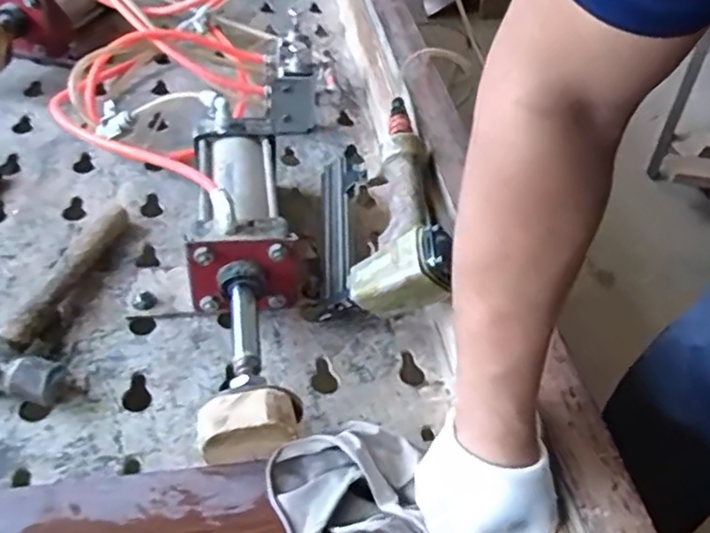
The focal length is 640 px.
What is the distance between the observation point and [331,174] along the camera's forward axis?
0.779 m

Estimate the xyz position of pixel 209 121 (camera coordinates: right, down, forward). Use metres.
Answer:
(-0.162, -0.162, 0.712)

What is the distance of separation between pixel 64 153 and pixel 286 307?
381 mm

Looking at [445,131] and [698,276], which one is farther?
[698,276]

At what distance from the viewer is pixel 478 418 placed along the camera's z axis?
0.424m

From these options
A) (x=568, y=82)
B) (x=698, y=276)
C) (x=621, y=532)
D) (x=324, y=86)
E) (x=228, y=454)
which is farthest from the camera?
(x=698, y=276)

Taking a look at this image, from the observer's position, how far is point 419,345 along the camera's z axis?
665 mm

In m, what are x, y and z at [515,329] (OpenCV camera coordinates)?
(0.099, 0.039, 0.394)

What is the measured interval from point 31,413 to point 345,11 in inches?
32.09

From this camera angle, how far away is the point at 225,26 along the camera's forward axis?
3.453 feet

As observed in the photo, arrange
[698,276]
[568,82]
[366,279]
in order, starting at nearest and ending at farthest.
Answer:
1. [568,82]
2. [366,279]
3. [698,276]

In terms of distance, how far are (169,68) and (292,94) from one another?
0.244 metres

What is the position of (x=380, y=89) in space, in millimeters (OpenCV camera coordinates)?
(35, -244, 880)

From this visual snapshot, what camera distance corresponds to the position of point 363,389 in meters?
0.623

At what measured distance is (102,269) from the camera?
69.5 centimetres

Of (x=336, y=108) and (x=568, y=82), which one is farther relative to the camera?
(x=336, y=108)

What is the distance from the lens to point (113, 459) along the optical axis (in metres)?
0.552

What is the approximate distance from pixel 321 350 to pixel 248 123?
0.276m

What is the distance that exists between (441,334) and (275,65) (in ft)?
1.552

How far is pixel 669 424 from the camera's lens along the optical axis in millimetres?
669

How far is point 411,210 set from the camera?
0.634 metres

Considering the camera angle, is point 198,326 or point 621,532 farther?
point 198,326

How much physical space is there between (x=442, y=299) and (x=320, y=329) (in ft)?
0.467
